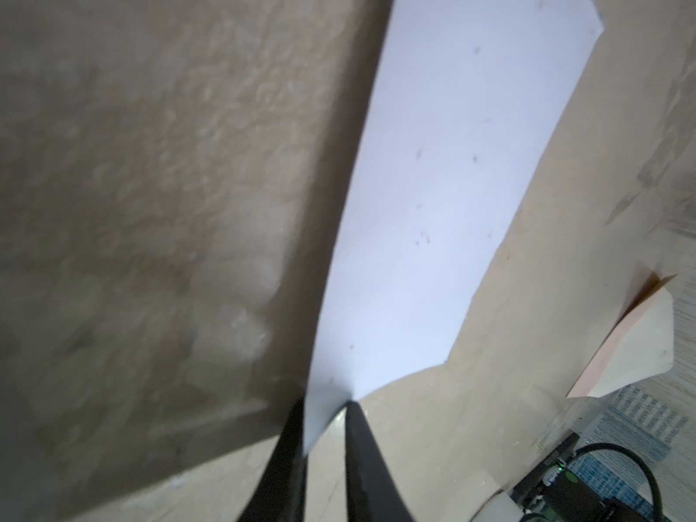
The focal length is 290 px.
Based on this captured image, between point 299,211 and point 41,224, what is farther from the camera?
point 299,211

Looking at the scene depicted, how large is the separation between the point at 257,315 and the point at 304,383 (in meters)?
0.03

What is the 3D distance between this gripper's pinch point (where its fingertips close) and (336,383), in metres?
0.01

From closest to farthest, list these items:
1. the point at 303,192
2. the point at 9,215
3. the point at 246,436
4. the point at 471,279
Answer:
1. the point at 9,215
2. the point at 303,192
3. the point at 246,436
4. the point at 471,279

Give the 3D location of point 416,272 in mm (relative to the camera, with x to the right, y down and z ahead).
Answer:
(21, 3, 95)

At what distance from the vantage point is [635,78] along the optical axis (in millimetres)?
128

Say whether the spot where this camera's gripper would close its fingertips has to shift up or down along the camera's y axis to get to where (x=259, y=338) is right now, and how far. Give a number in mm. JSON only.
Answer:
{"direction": "up", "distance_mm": 30}

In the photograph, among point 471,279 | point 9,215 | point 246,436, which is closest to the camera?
point 9,215

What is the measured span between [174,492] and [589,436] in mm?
901

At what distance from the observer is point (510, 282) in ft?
0.47

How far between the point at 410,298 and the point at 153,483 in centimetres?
8.7

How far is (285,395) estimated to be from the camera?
0.09 metres

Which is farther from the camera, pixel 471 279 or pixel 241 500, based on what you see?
pixel 471 279

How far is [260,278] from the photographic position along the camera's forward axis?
6.7 centimetres

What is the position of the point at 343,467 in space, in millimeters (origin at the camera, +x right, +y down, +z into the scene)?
(-3, 83, 128)

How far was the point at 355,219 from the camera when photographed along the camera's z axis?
72mm

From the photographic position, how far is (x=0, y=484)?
0.173 ft

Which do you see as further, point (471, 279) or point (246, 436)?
point (471, 279)

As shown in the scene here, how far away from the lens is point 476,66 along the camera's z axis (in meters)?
0.07

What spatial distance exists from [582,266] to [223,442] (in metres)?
0.21

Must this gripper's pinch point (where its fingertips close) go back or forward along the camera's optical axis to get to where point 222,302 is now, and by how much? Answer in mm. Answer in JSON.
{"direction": "back", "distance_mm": 31}

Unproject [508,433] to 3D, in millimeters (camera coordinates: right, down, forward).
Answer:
(139, 140, 271)

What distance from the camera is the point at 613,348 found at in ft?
1.22

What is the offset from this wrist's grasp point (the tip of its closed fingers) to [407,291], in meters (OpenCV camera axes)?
(0.027, -0.039, 0.001)

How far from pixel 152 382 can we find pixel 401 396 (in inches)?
3.88

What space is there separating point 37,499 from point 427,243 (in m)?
0.11

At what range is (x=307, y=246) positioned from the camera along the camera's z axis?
0.07 metres
